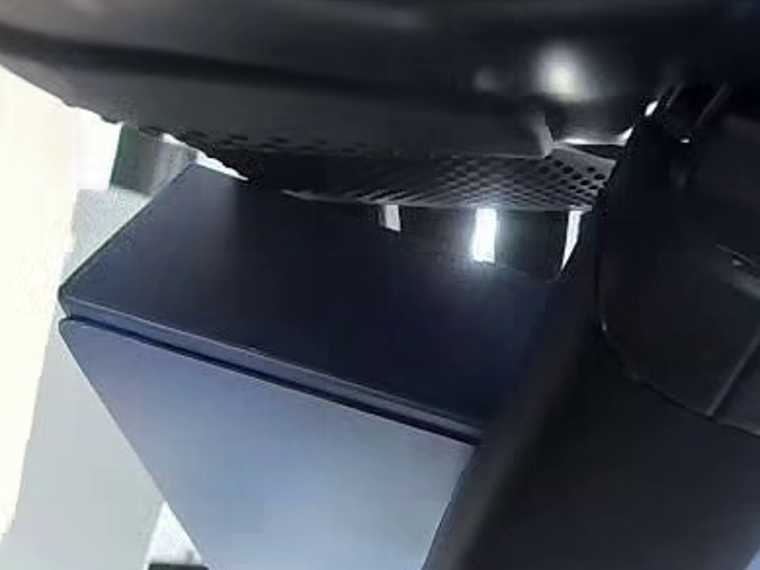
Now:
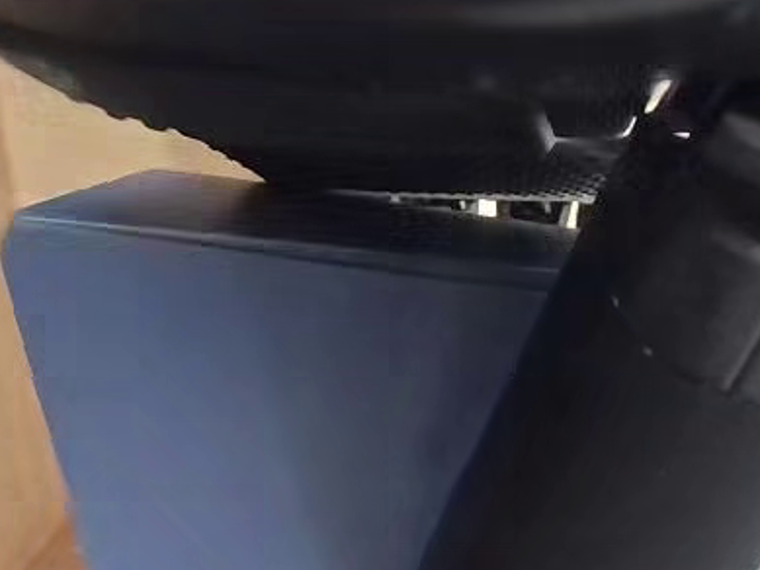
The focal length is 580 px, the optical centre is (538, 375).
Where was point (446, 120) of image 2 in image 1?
on the gripper
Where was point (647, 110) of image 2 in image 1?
on the gripper
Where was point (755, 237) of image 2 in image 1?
on the gripper
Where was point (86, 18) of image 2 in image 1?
on the gripper
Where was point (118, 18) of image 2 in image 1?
on the gripper
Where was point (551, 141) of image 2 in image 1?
on the gripper
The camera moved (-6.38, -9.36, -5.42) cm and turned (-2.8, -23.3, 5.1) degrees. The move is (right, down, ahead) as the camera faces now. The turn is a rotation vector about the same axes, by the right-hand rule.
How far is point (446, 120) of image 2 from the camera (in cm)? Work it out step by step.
Same point in image 1: it moves with the camera, so can't triangulate
Depth ≈ 5.5 cm
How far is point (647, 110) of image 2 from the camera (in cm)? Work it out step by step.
Same point in image 1: it moves with the camera, so can't triangulate
Depth ≈ 5.3 cm
